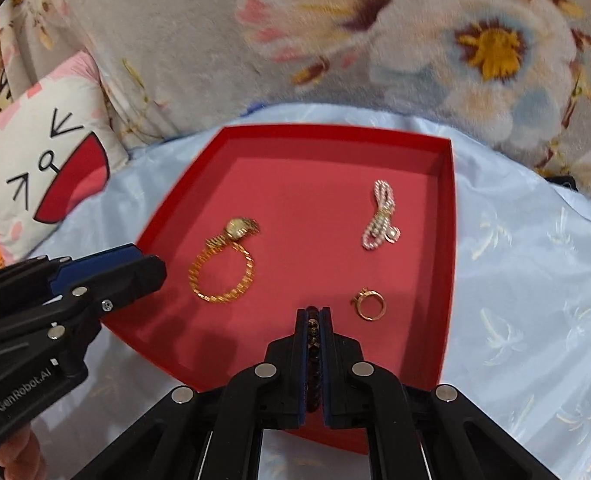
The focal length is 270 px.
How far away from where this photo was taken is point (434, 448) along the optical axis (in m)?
0.05

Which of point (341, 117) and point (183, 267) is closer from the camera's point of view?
point (183, 267)

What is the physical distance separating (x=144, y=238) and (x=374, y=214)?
204mm

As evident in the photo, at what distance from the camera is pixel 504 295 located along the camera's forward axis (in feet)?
0.53

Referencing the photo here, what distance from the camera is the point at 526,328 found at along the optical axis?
14.1cm

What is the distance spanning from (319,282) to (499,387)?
6.37 inches

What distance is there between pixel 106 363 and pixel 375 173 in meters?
0.32

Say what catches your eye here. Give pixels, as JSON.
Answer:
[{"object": "small gold ring", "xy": [370, 304]}]

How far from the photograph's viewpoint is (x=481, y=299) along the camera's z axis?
0.17 meters

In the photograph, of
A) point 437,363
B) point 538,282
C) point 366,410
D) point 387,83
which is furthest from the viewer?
point 387,83

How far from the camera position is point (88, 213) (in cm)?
33.6

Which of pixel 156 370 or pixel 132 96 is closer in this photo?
pixel 156 370

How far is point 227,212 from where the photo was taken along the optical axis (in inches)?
10.47

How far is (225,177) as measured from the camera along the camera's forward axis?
0.30 meters

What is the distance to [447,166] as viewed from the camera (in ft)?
0.63

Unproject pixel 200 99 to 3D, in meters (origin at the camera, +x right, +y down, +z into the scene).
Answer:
(-0.142, -0.207, 0.340)

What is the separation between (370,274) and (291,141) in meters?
0.16

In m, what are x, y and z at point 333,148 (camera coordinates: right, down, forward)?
(0.037, -0.092, 0.257)
